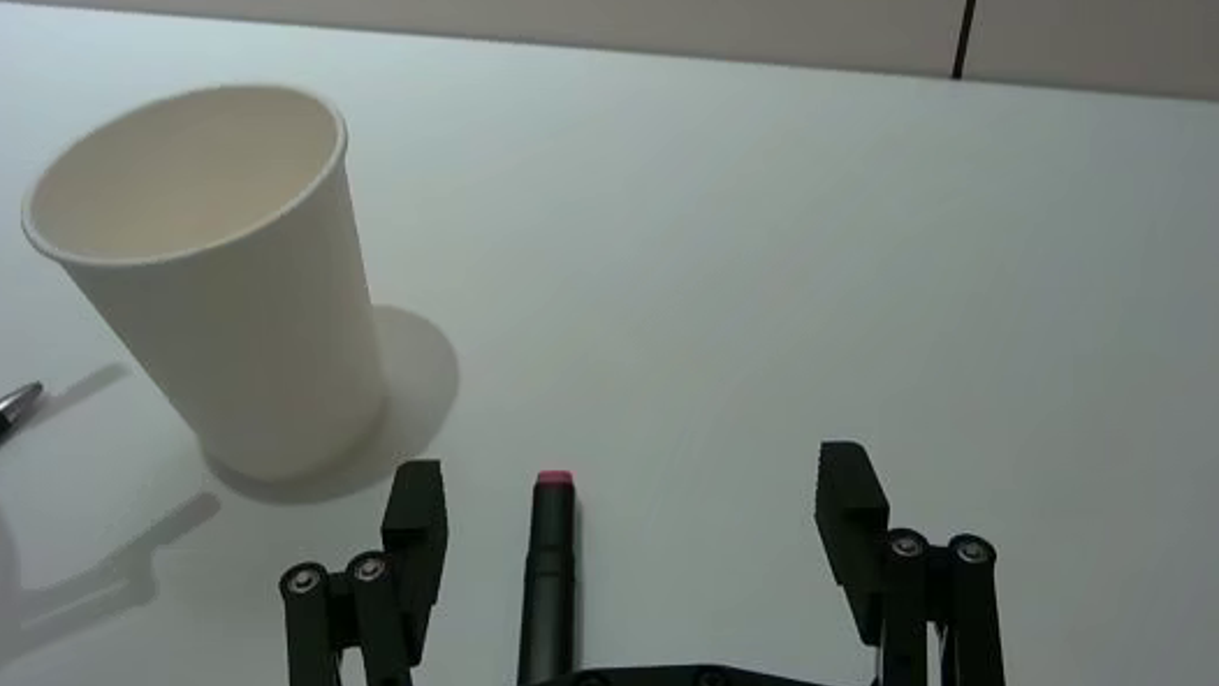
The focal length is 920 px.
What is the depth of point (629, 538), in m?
0.296
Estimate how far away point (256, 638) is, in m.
0.281
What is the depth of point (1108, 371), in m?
0.328
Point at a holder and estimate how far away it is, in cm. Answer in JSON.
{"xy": [246, 283], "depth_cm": 24.6}
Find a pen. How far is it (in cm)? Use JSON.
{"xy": [548, 585], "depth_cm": 26.2}
